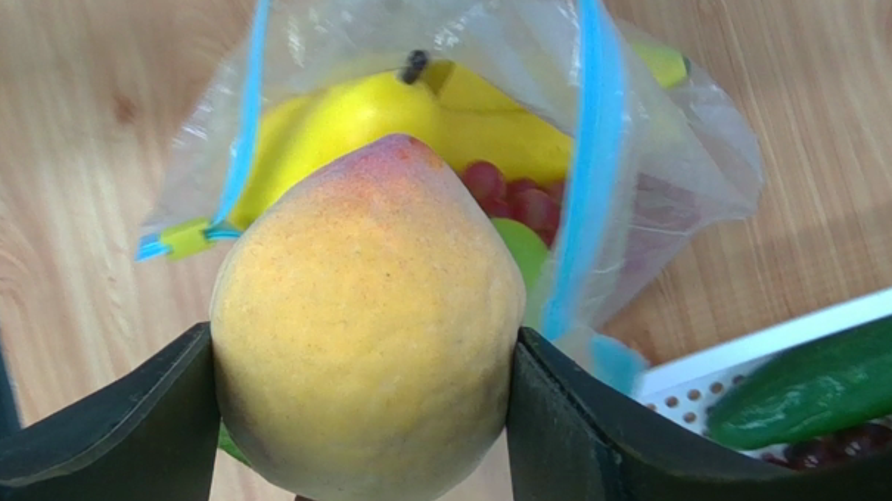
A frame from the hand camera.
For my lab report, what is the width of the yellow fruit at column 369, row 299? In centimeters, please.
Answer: ~7.0 centimeters
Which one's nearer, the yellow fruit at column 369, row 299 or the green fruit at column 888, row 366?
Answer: the yellow fruit
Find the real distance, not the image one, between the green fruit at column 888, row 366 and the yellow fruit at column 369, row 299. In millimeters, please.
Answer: ~291 millimeters
